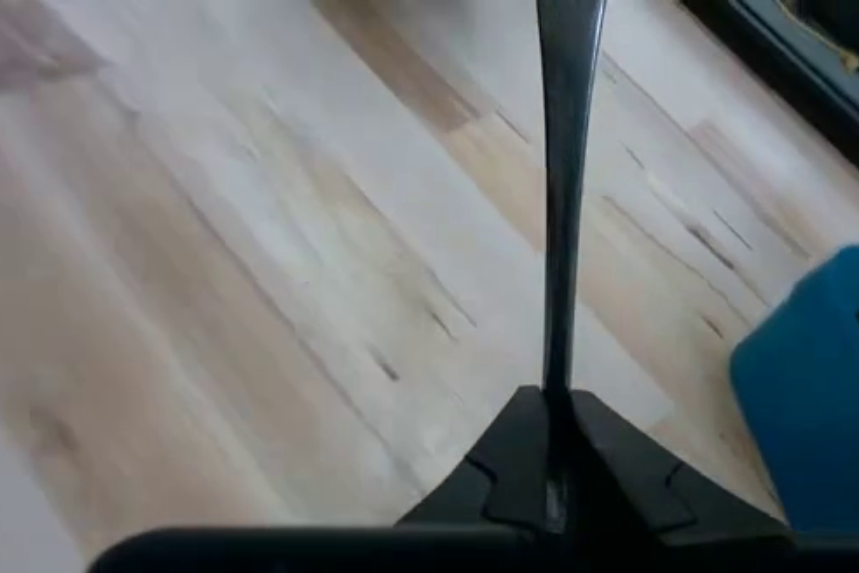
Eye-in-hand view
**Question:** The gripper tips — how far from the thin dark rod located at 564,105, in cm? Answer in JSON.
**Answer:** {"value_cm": 6.1}

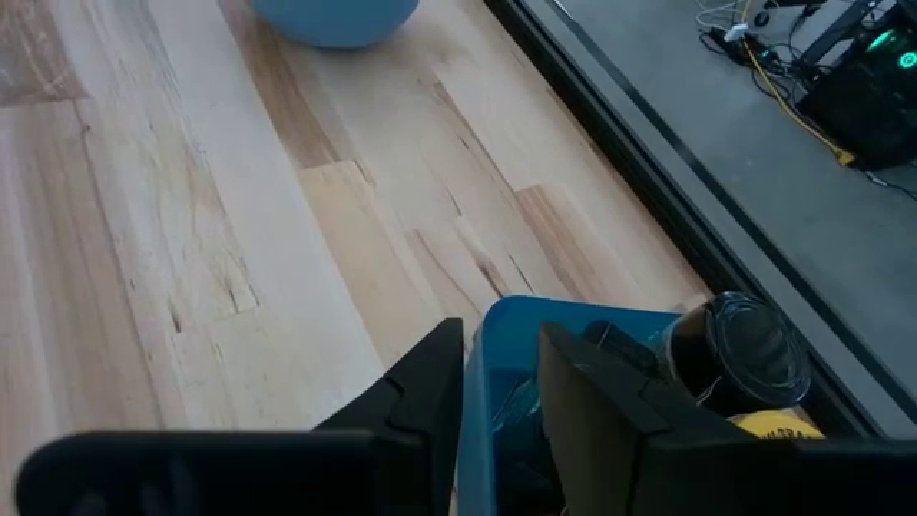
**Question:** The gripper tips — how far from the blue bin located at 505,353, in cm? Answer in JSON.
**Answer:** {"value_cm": 9.9}

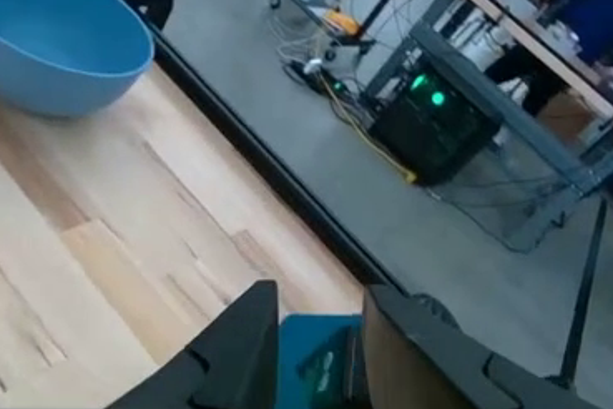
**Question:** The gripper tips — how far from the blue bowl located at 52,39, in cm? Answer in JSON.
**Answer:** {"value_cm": 44.7}

